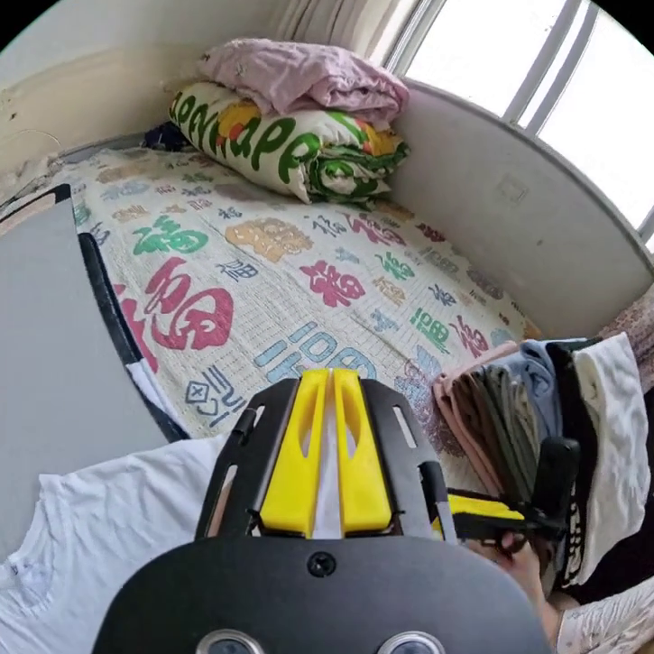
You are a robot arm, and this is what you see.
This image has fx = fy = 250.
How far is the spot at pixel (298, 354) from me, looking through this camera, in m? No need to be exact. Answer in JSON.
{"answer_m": 0.58}
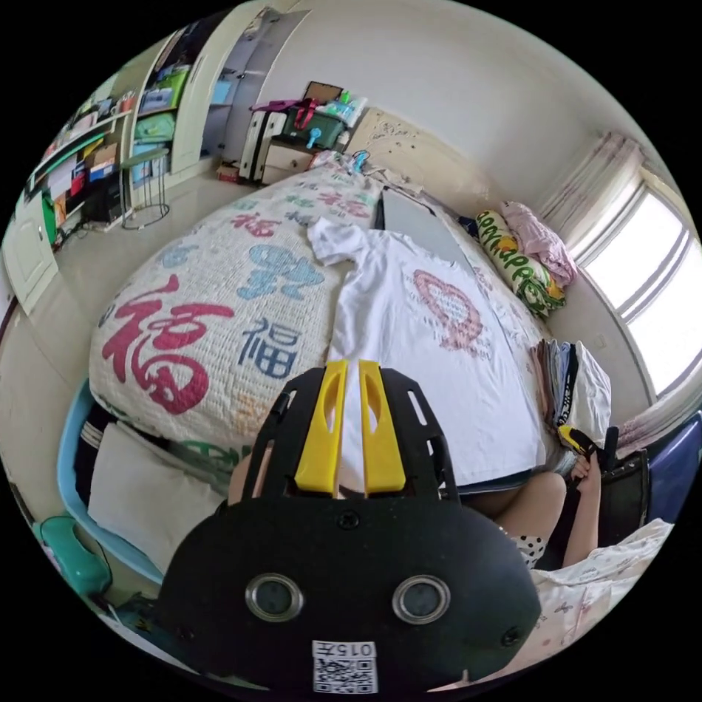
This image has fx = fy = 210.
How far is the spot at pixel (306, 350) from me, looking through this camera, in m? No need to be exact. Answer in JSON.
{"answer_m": 0.48}
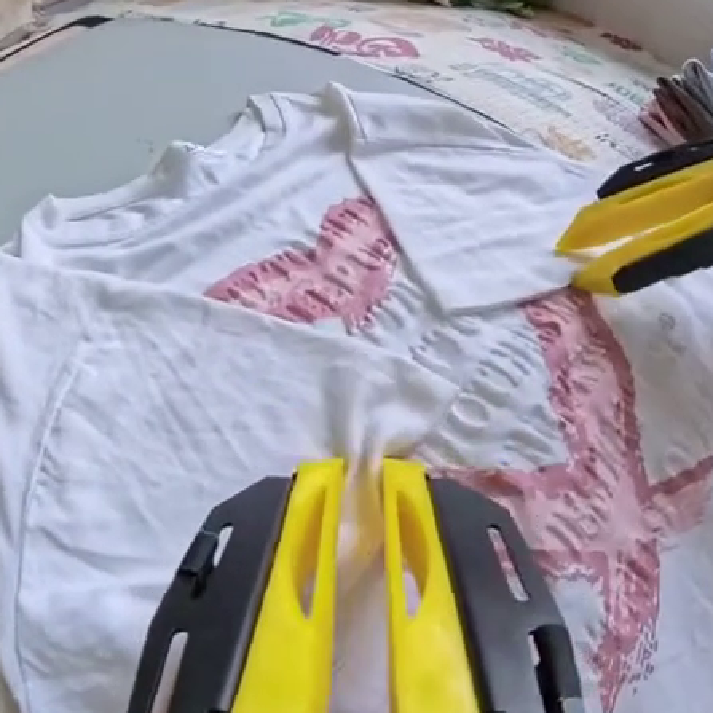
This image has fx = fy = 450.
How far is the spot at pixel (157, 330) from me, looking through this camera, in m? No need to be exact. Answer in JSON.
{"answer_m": 0.37}
